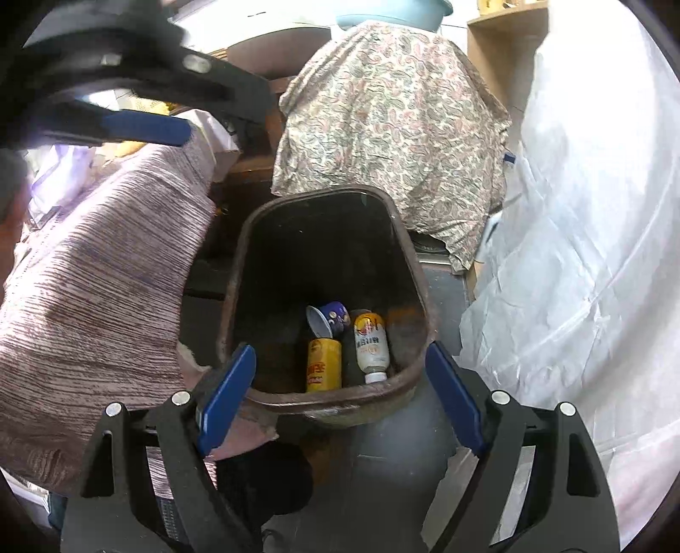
Q: What's the distance to the spot at (254, 429) from the camera position? No need to be exact. Reply in plain English.
A: 10 inches.
Q: How much greater is the camera distance to the spot at (327, 129) than to the can at pixel (324, 365)? No need to be exact. Reply in plain English.
A: 4 inches farther.
Q: Estimate the true distance between the can at pixel (324, 365) and the spot at (117, 316). No need to be exact. Reply in plain English.
A: Around 14 inches, point to point.
Q: How far does the spot at (404, 104) lie from the point of view of this shot? No need to be exact. Reply in plain English.
A: Estimated at 19 inches.
